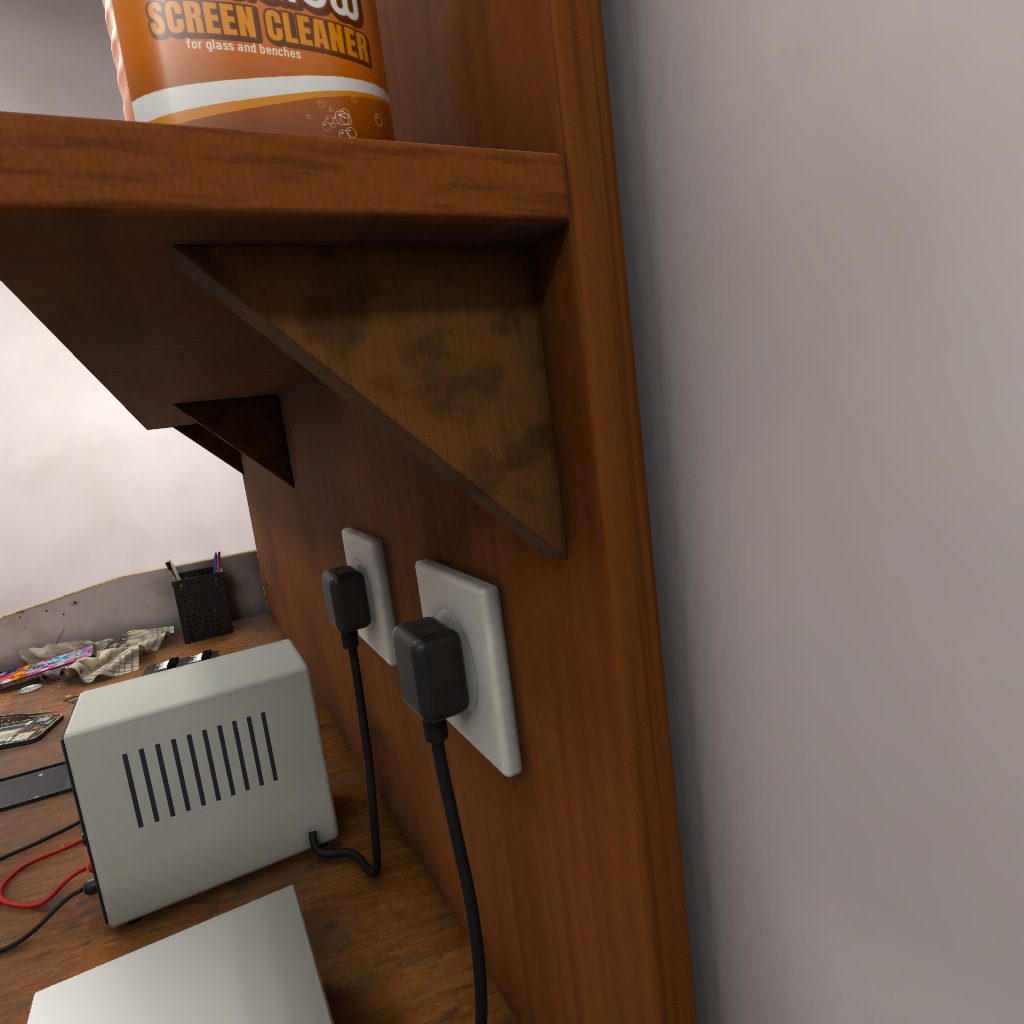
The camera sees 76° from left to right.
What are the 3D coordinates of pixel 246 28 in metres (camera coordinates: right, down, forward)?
(-0.076, -0.139, 0.187)

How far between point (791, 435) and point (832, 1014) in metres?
0.17

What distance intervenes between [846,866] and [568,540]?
0.12 metres

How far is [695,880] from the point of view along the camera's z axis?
0.23 meters

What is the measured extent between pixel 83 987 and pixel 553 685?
308 millimetres

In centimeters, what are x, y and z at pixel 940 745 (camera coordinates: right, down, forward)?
(9.5, 5.2, 14.5)

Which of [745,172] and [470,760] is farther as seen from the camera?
[470,760]

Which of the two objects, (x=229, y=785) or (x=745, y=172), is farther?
(x=229, y=785)

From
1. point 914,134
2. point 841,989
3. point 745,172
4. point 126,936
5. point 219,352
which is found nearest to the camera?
point 914,134

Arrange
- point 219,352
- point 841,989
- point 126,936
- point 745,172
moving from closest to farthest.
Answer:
1. point 745,172
2. point 841,989
3. point 219,352
4. point 126,936

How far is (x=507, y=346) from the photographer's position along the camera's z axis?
0.20 m

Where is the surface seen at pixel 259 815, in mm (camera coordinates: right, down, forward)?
(-189, 228, 488)

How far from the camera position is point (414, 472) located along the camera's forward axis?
0.34m

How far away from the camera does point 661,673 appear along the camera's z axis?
0.678 feet

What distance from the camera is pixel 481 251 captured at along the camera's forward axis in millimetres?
191

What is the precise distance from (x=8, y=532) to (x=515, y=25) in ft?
8.00

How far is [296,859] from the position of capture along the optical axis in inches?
19.96

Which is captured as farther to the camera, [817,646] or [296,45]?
[296,45]

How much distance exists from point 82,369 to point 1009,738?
8.307 ft

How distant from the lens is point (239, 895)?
47.4cm

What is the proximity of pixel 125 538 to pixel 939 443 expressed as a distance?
8.204ft

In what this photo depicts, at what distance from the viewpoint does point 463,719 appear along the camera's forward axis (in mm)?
310

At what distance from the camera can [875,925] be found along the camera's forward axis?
6.64 inches
